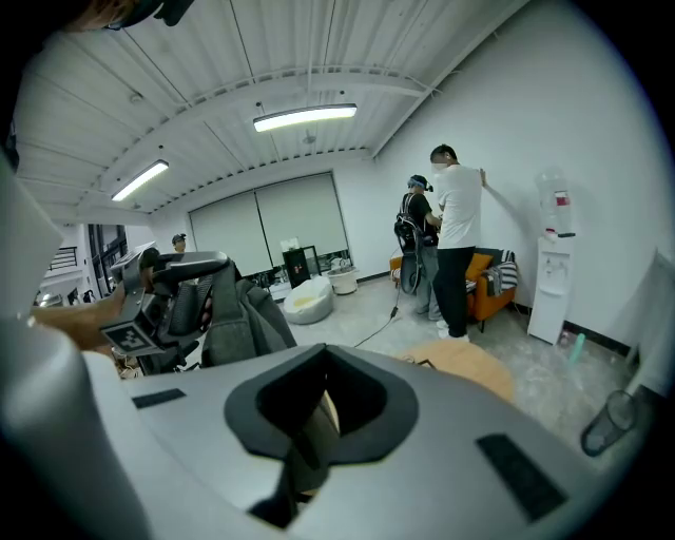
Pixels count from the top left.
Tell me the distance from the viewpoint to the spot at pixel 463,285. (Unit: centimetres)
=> About 98.2cm.
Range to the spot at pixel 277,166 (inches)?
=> About 106.8in.
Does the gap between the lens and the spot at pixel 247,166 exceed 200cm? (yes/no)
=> Yes.
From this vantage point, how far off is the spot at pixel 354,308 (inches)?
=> About 86.3in.
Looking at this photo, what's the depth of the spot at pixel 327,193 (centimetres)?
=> About 310.7cm.
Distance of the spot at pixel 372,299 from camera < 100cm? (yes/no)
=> No.
